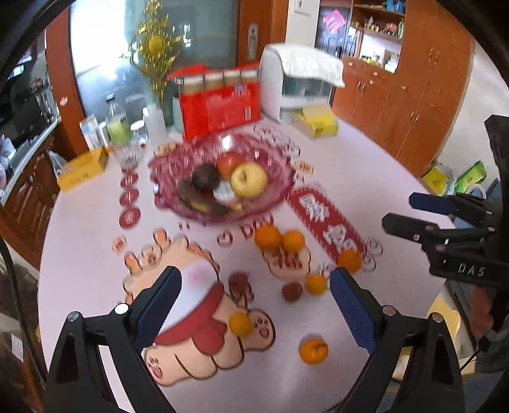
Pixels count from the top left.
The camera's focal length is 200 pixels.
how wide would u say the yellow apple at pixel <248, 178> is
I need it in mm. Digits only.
69
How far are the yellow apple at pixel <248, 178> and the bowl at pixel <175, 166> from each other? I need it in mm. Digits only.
167
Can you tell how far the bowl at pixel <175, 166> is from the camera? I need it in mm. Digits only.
393
